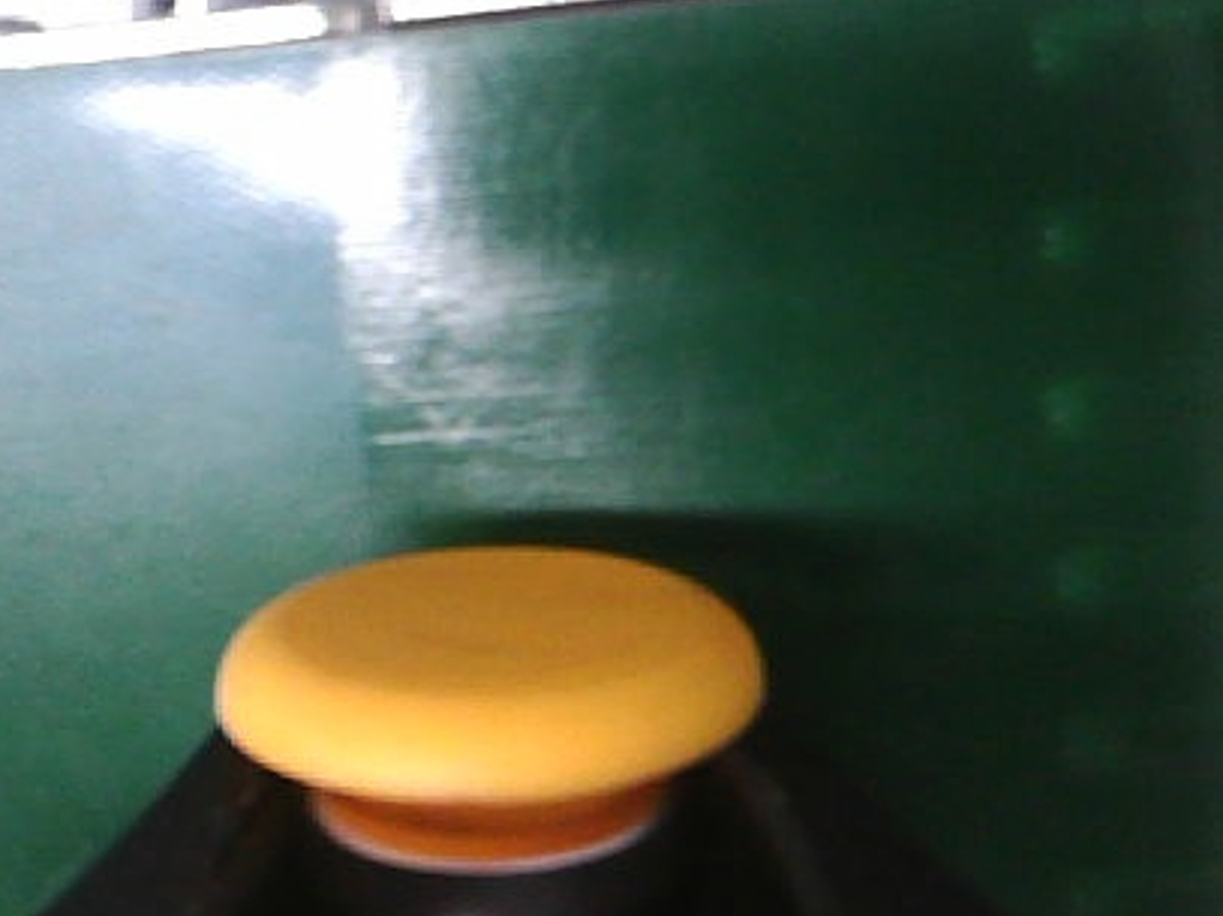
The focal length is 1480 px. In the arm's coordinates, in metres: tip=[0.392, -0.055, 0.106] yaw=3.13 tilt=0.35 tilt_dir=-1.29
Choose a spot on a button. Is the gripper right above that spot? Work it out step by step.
Button: at (488, 674)
Where the gripper would land: (521, 788)
Offset right in the picture ≈ 0.001 m
Offset up in the picture ≈ 0.014 m
Picture right, in the arm's axes = (cos(yaw), sin(yaw)) = (cos(3.13), sin(3.13)) = (-1.000, 0.012)
Picture up, in the arm's axes = (-sin(yaw), cos(yaw)) = (-0.012, -1.000)
Move = offset right × picture right + offset up × picture up = 0.001 × (-1.000, 0.012) + 0.014 × (-0.012, -1.000) = (-0.001, -0.014) m
Target = tip + move = (0.392, -0.055) + (-0.001, -0.014) = (0.391, -0.069) m
Length of the move = √((-0.001)² + (-0.014)²) = 0.014 m
Lined up (within 0.02 m)? 0.014 < 0.02, so yes
